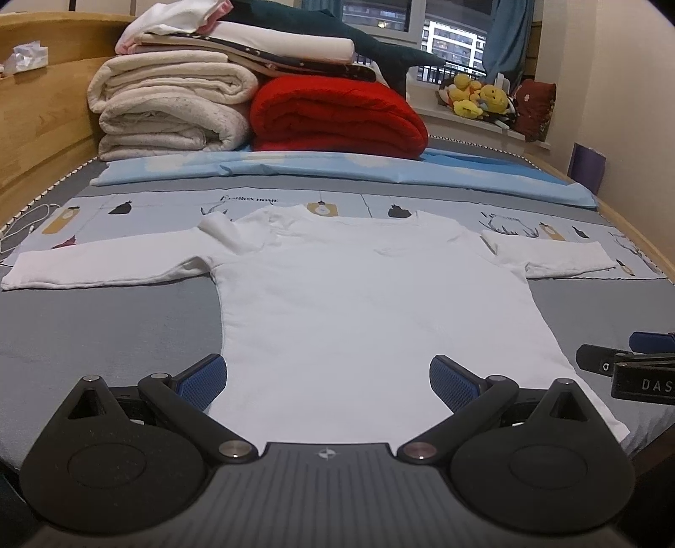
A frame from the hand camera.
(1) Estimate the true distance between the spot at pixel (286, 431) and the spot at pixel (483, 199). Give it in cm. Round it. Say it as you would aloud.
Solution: seventy-nine centimetres
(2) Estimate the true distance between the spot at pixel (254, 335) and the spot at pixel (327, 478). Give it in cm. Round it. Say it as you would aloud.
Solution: thirty-one centimetres
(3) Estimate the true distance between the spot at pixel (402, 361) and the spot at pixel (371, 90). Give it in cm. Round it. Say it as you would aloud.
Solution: eighty-six centimetres
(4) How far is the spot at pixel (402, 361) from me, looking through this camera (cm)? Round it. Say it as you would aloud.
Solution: thirty-three centimetres
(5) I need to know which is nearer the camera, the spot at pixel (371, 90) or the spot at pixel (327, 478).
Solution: the spot at pixel (327, 478)
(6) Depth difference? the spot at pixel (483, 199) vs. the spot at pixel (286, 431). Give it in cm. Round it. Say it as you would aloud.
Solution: fifty-three centimetres
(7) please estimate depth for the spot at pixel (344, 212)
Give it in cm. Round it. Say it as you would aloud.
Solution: sixty-three centimetres
